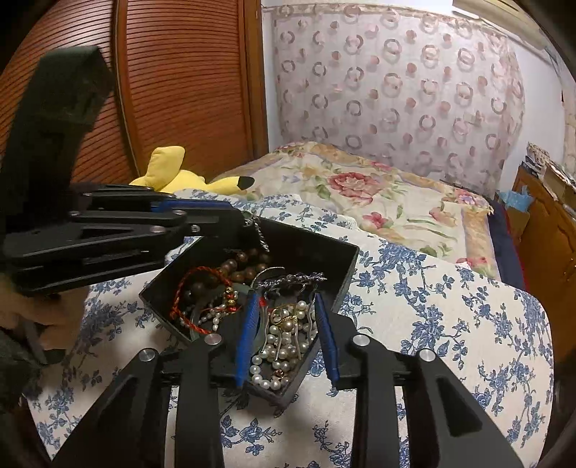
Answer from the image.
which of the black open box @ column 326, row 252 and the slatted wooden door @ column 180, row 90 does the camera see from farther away The slatted wooden door
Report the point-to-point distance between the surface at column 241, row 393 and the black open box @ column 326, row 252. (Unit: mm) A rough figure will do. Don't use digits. One hundred thirty-three millimetres
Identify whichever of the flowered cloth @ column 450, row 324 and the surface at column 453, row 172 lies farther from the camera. The surface at column 453, row 172
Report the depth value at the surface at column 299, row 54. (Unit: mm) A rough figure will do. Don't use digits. One thousand four hundred seventy-three millimetres
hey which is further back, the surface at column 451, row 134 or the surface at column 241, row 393 The surface at column 451, row 134
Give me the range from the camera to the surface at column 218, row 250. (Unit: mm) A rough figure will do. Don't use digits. Two hundred ten millimetres
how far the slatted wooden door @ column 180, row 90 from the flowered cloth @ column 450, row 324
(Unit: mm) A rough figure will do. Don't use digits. One thousand ninety-nine millimetres
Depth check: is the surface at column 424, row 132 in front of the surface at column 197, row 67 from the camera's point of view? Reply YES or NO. NO
